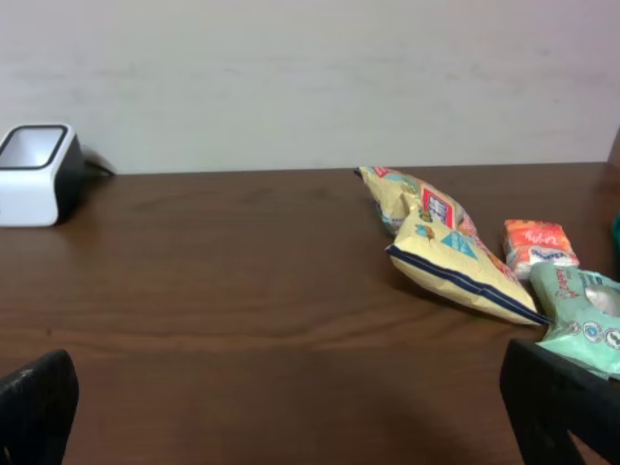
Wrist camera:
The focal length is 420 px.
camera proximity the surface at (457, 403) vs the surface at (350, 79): the surface at (457, 403)
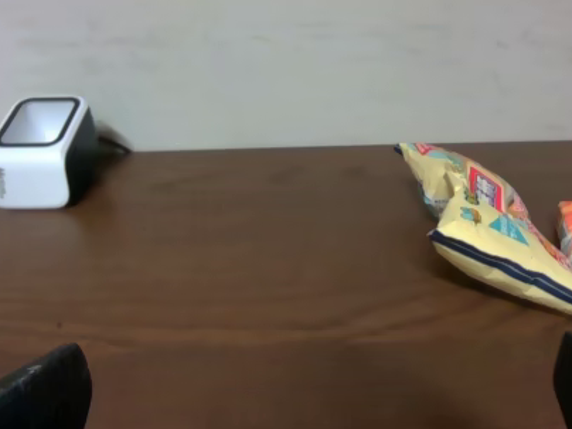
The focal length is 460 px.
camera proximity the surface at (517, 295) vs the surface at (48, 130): the surface at (517, 295)
